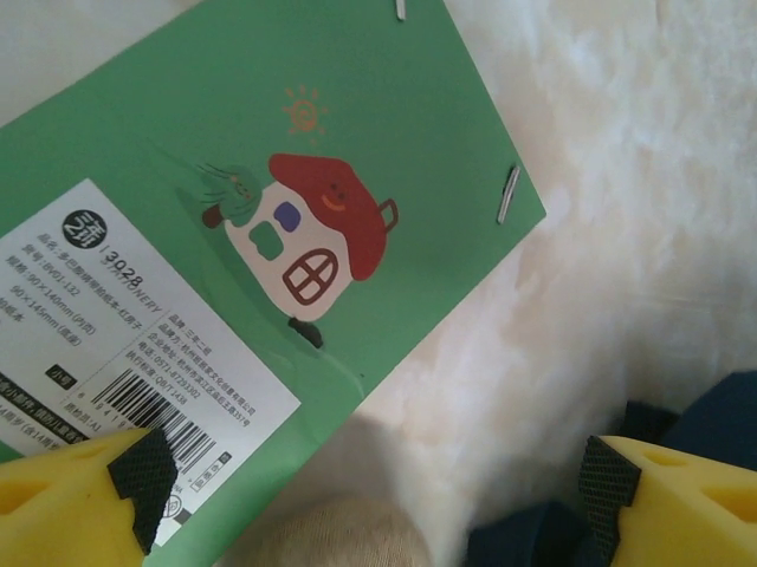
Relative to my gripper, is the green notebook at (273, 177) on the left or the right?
Left.
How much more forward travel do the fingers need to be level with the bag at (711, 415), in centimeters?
Approx. 6.2 cm.
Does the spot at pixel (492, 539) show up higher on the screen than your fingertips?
No.
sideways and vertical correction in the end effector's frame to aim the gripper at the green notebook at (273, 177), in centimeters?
2.4 cm to the left / 4.7 cm up.
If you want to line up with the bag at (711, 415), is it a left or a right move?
Right.
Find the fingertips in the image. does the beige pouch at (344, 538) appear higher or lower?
Lower.
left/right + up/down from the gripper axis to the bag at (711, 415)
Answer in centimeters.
12.3 cm to the right / 4.4 cm down.
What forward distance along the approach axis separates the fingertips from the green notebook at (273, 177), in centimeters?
Approx. 3.9 cm.
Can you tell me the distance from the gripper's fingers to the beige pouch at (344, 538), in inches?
Approx. 1.2 in.
